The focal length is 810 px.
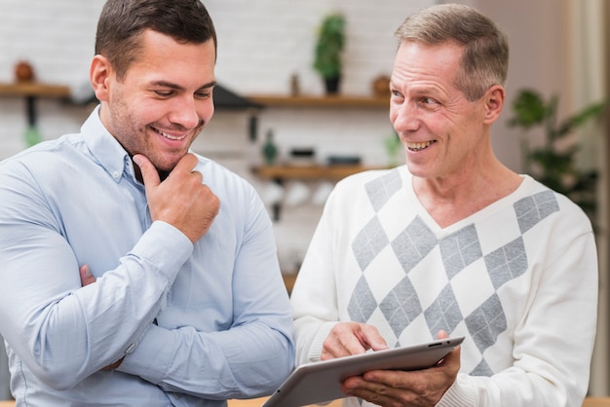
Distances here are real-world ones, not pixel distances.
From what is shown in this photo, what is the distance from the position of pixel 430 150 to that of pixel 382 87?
140 inches

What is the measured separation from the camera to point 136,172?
1647 millimetres

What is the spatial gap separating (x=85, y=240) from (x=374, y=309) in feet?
2.34

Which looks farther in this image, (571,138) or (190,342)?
(571,138)

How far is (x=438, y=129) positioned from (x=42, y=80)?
3749 mm

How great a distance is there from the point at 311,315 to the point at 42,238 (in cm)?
71

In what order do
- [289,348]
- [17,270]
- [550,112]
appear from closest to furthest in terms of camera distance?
[17,270] < [289,348] < [550,112]

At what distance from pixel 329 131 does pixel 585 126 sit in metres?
1.63

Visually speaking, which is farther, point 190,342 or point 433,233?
point 433,233

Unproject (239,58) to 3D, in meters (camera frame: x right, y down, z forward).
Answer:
(-0.43, -0.94, 5.25)

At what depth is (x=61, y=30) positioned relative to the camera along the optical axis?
4977 mm

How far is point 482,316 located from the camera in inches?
70.4

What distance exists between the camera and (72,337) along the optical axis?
1393 millimetres

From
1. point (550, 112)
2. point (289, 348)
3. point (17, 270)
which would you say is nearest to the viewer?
point (17, 270)

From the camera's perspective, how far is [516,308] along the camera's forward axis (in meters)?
1.77

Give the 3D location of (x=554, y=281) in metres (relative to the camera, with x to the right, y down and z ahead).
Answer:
(0.54, 0.17, 1.74)

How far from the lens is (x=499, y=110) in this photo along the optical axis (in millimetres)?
1905

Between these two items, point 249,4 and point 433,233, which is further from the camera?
point 249,4

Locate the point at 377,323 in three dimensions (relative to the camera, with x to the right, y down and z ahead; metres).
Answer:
(0.17, 0.28, 1.90)

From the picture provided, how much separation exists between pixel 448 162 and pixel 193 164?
0.59 meters

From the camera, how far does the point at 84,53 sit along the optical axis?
16.5ft

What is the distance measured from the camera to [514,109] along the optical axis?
4754 millimetres

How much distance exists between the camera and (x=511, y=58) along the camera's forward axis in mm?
5121
